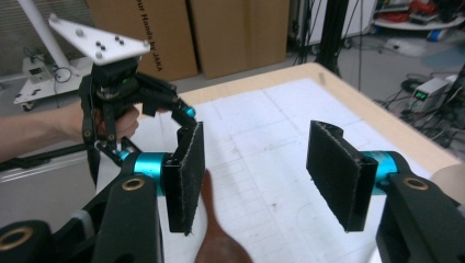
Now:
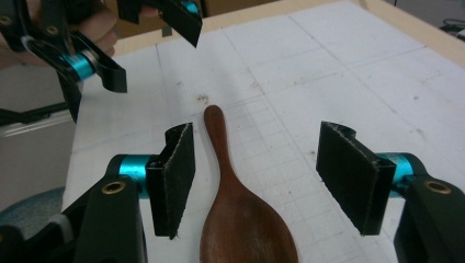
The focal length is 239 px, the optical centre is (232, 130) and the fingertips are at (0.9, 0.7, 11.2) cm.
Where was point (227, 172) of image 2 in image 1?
[212, 220]
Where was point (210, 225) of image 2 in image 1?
[199, 259]
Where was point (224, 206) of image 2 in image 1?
[210, 245]
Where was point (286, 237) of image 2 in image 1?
out of view
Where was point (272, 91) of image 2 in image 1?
[248, 155]
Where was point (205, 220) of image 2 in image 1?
[195, 257]
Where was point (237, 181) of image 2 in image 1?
[219, 226]
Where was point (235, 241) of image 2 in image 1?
out of view
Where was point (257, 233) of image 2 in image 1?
out of view
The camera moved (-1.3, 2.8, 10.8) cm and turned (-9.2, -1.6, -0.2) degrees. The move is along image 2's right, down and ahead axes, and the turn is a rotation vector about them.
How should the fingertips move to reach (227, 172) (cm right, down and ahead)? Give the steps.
Same point in image 1: (212, 220)
Lens distortion: small
Without the rotation = (212, 220) rotated by (9.2, 1.6, 0.2) degrees = (219, 178)
Shift in x = 219 - 227 = -8 px, too small to triangulate
Depth ≈ 22.8 cm
Right of the camera = (x - centre x) * depth / focal length = (227 - 232) * 22.8 / 239 = -0.5 cm
Down from the camera = (y - centre y) * depth / focal length = (172 - 130) * 22.8 / 239 = 4.0 cm
From the fingertips = (right, down, depth) - fingertips = (-0.5, 4.0, 22.8) - (0.9, 0.7, 11.2) = (-1.4, 3.3, 11.6) cm
Would the fingertips close on that exact spot? no
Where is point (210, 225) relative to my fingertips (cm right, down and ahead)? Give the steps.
Same point in image 1: (199, 259)
Lens distortion: small
Without the rotation = (199, 259) rotated by (9.2, 1.6, 0.2) degrees = (207, 213)
Shift in y = 213 - 225 = -12 px
Pixels from centre = 213 - 130 = 83 px
Depth = (focal length * move down - pixels from centre * move ahead) / shift = (239 * 2.8 - 83 * 10.8) / (-12) = (669.2 - 896.4) / (-12) = -227.2 / (-12) = 18.9 cm
Right of the camera = (x - centre x) * depth / focal length = (210 - 232) * 18.9 / 239 = -1.7 cm
Down from the camera = (y - centre y) * depth / focal length = (225 - 130) * 18.9 / 239 = 7.5 cm
From the fingertips = (right, down, depth) - fingertips = (-1.7, 7.5, 18.9) - (0.9, 0.7, 11.2) = (-2.6, 6.8, 7.7) cm
Would the fingertips close on that exact spot? no
